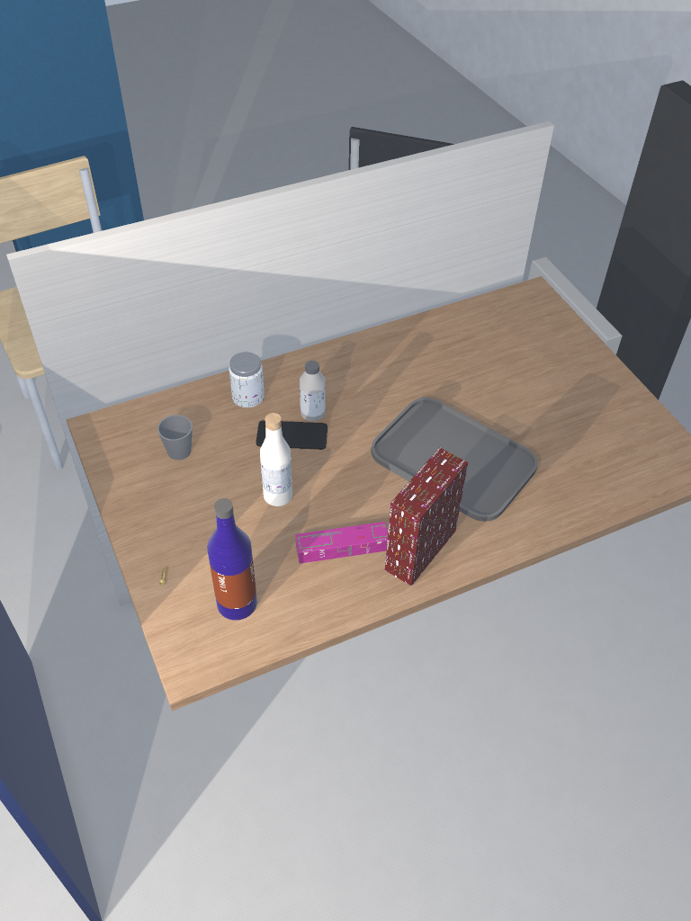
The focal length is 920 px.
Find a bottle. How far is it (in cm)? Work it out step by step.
Position in the image: (275, 463)
Edges: (261, 460), (290, 458)
Apparent span = √((290 − 261)² + (460 − 458)²) = 29 px
Physical span ≈ 5.6 cm
Depth = focal length × physical span ÷ apparent span = 920 × 5.6 ÷ 29 = 177.7 cm
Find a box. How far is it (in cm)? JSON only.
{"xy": [425, 515], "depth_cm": 161.4}
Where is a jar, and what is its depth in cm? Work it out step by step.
Position in the image: (246, 380)
Edges: (244, 351), (248, 406)
Apparent span = √((248 − 244)² + (406 − 351)²) = 55 px
Physical span ≈ 12.3 cm
Depth = focal length × physical span ÷ apparent span = 920 × 12.3 ÷ 55 = 205.7 cm
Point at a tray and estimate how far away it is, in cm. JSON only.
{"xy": [465, 439], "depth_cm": 200.6}
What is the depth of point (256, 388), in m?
2.021
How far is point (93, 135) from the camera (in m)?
3.122
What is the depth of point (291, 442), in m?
1.986
